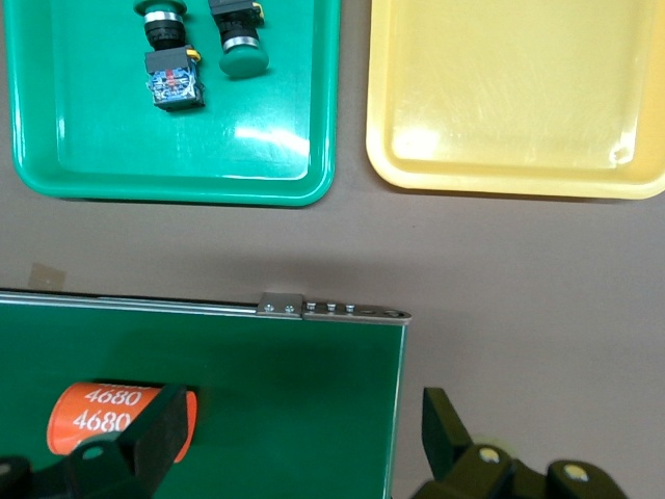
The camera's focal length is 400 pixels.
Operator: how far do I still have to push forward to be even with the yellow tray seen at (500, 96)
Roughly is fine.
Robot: roughly 0.20 meters
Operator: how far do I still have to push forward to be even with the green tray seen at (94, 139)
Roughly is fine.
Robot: roughly 0.19 meters
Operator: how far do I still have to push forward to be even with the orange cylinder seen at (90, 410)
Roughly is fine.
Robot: roughly 0.11 meters
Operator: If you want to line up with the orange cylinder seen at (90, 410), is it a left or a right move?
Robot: left
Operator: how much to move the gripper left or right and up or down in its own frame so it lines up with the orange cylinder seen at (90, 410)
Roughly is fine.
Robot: left: 0.16 meters / down: 0.06 meters
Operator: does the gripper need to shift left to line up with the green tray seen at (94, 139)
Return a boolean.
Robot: true
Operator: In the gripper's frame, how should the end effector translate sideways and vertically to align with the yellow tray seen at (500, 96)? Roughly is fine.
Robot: right: 0.15 meters / up: 0.17 meters
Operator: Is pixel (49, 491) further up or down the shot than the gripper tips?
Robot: down
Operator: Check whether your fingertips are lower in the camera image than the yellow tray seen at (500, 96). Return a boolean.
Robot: true
